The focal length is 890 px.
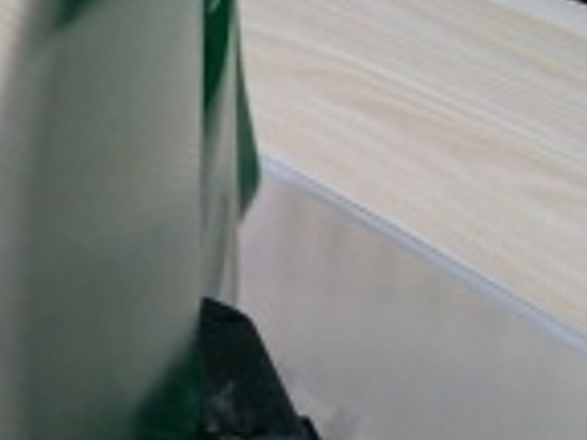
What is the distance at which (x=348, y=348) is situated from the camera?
0.843 ft

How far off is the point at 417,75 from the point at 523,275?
11.2cm

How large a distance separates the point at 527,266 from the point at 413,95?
0.322 ft

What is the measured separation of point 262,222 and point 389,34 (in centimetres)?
20.2

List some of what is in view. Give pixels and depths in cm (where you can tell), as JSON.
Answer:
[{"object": "bag", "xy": [108, 217]}, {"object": "tub", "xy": [515, 421], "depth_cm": 22.7}]

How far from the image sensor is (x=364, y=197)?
0.361 meters

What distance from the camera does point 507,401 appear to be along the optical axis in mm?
226

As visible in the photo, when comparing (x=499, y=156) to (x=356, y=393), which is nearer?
(x=356, y=393)

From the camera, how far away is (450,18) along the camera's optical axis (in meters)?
0.436

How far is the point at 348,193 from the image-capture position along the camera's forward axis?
0.362 meters

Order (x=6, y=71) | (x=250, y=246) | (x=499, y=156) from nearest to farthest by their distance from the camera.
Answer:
(x=250, y=246) → (x=499, y=156) → (x=6, y=71)

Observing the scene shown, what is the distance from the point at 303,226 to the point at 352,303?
0.025 meters

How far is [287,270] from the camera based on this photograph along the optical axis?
0.842ft

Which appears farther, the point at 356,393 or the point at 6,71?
the point at 6,71

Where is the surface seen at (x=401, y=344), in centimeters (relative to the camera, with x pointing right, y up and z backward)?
(2.7, -3.2, -24.1)

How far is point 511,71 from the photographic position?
16.14 inches

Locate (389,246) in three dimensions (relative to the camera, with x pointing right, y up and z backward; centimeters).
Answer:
(2.2, -0.7, -22.5)

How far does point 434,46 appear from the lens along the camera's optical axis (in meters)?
0.421
